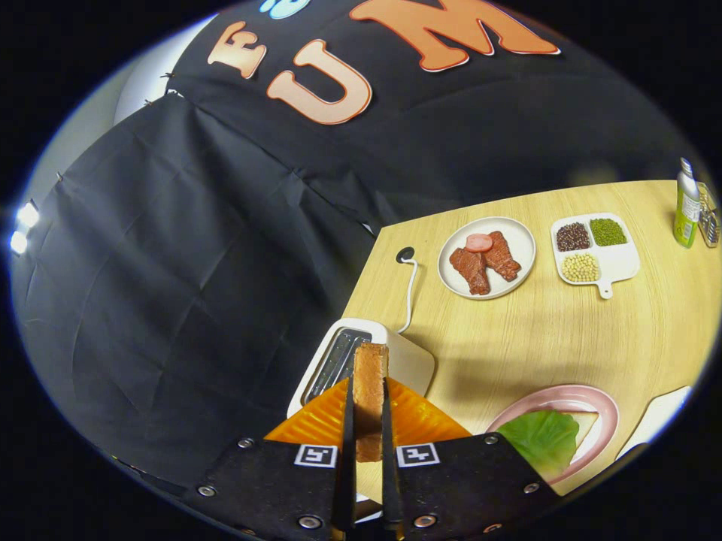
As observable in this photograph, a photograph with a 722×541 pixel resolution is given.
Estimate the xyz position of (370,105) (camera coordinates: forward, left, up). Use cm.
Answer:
(52.5, -2.0, 51.5)

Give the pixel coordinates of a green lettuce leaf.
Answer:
[542, 439]

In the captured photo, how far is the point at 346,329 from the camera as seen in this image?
32.8 centimetres

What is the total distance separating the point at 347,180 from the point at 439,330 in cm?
73.5

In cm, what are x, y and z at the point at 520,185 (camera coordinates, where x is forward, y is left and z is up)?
(53.4, -42.9, 27.1)

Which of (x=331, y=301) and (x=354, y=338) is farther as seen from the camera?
(x=331, y=301)

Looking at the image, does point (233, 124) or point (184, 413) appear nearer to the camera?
point (184, 413)

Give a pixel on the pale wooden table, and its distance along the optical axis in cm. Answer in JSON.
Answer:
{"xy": [556, 338], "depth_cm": 25.8}

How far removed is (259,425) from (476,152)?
1.28 metres

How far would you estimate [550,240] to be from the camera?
0.36 meters

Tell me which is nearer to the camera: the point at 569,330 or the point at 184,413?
the point at 569,330

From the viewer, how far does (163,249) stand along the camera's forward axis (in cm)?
64.1

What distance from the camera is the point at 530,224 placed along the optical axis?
414 millimetres

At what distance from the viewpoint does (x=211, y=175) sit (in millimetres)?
760

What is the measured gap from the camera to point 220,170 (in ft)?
2.59

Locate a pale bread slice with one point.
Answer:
[583, 427]

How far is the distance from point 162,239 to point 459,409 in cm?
97.2

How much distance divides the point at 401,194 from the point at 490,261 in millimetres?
541

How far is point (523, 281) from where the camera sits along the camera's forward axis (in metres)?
0.36

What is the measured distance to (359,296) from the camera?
0.64 metres
